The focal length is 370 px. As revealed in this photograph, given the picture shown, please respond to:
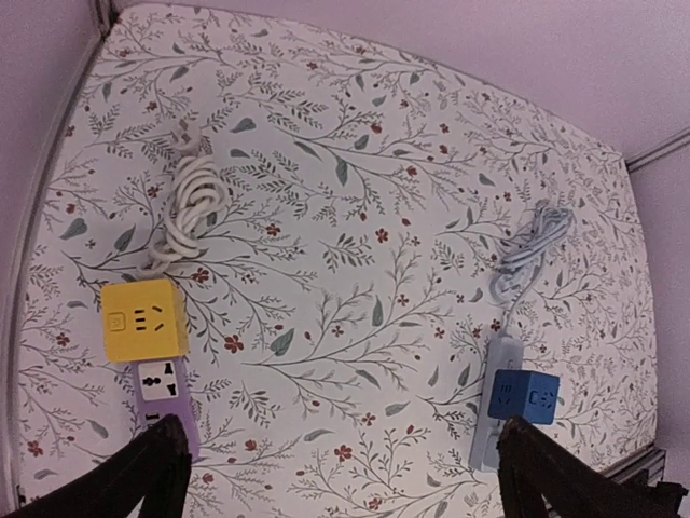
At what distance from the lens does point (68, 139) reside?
0.33m

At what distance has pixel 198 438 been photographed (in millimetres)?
303

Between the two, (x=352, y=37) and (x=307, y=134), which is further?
(x=352, y=37)

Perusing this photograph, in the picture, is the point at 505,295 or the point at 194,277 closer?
the point at 194,277

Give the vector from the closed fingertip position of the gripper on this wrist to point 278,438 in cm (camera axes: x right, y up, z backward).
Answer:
(-6.4, -13.4, -24.3)

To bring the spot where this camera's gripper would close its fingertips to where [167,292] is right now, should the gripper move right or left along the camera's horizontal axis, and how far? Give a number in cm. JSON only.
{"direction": "left", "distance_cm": 13.1}

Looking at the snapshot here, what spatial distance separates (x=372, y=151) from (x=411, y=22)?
0.747ft

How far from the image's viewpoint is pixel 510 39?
47.9cm

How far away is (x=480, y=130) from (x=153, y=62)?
0.49 metres

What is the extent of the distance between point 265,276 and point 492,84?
1.748ft

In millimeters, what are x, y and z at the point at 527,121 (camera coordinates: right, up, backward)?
(348, 247, -600)

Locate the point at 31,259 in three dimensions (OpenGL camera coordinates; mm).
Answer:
(-326, -7, -291)

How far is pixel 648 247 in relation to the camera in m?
0.71

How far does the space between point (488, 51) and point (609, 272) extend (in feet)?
1.54

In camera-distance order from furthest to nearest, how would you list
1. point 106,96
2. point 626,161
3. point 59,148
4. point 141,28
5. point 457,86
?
point 626,161, point 457,86, point 141,28, point 106,96, point 59,148

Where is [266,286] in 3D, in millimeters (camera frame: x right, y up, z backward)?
(-77, -34, -372)

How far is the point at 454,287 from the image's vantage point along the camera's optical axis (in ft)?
1.47

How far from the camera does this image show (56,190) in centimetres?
31.6

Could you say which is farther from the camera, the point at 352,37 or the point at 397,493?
the point at 352,37

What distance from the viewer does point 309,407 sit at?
354mm

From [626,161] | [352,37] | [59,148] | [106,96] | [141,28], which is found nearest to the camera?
[59,148]

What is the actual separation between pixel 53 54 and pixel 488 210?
2.078 feet

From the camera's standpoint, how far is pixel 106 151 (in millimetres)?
345

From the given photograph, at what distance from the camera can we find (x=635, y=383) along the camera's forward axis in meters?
0.55

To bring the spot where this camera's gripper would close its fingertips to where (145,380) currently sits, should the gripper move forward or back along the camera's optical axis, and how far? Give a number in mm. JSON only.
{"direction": "forward", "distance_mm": 190}

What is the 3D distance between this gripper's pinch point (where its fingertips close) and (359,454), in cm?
31.1
